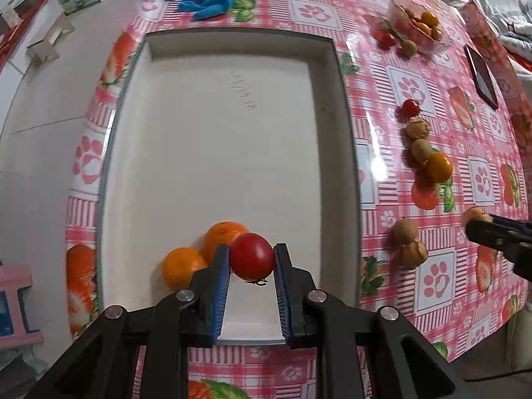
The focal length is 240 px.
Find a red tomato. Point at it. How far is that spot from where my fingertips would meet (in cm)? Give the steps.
Where the fingertips would meet: pixel (251, 250), depth ≈ 13.1 cm
Red tomato: pixel (251, 261), depth ≈ 11.0 cm
Ahead = object depth - fingertip depth = 11.0 - 13.1 = -2.1 cm
Right of the fingertips ≈ 0.0 cm
Down from the fingertips ≈ 0.0 cm
Distance = √(ahead² + right² + down²) = √((-2.1)² + 0.0² + 0.0²) = 2.1 cm
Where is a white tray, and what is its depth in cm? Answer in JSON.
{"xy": [344, 118], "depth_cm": 20.3}
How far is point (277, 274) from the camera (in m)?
0.10
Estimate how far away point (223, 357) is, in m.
0.18
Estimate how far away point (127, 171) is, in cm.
20.4
